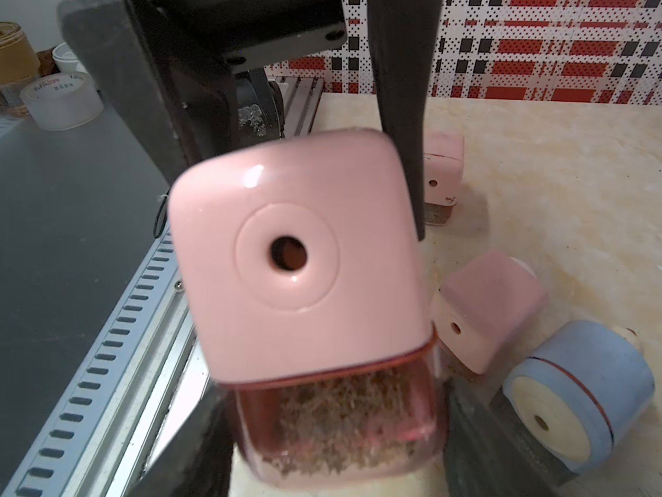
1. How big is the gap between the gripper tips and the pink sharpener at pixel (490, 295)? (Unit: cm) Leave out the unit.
18.9
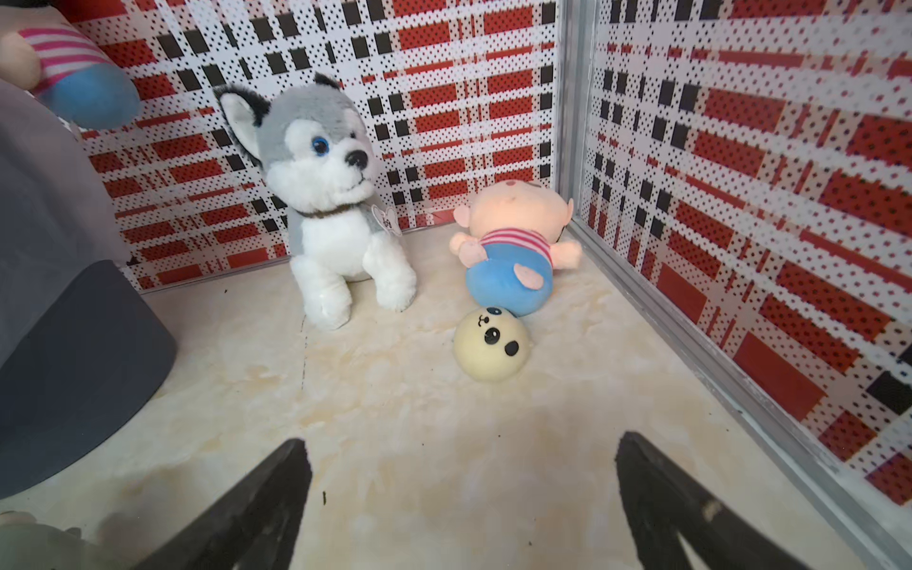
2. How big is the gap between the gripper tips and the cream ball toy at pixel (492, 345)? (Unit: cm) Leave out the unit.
18.2
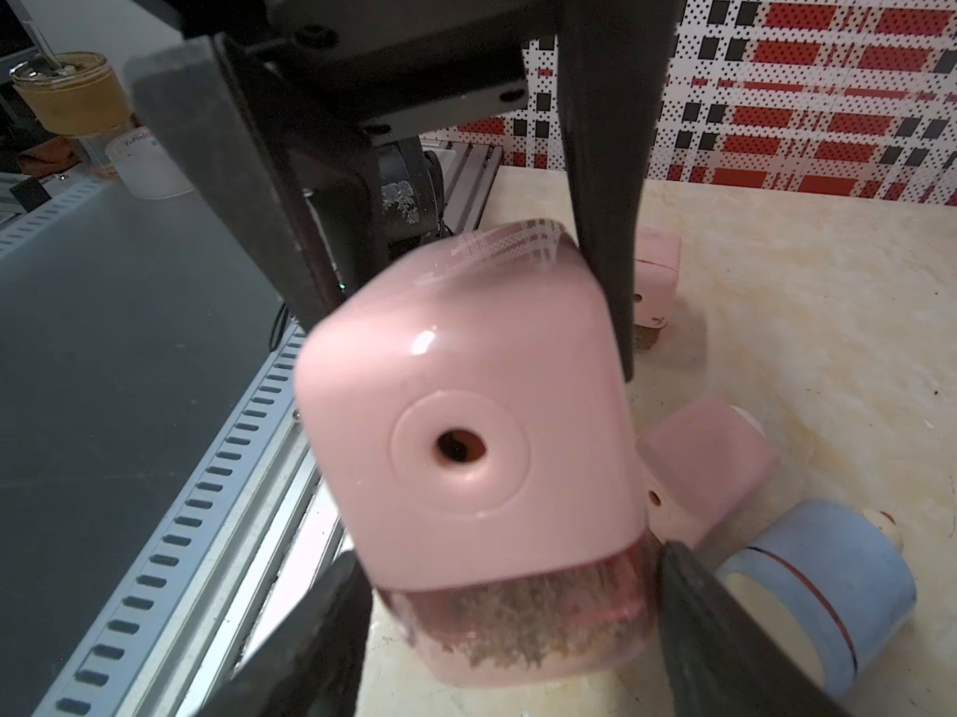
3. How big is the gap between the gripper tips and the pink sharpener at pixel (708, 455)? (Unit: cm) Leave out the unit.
17.7
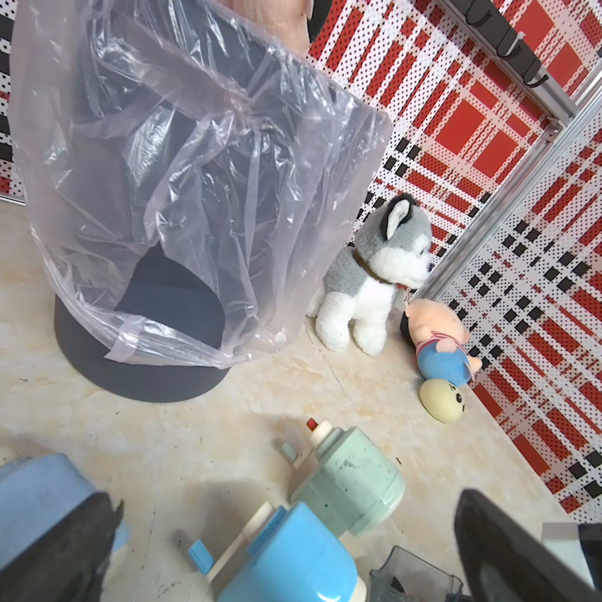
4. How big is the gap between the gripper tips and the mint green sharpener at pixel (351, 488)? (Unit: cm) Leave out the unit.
21.3
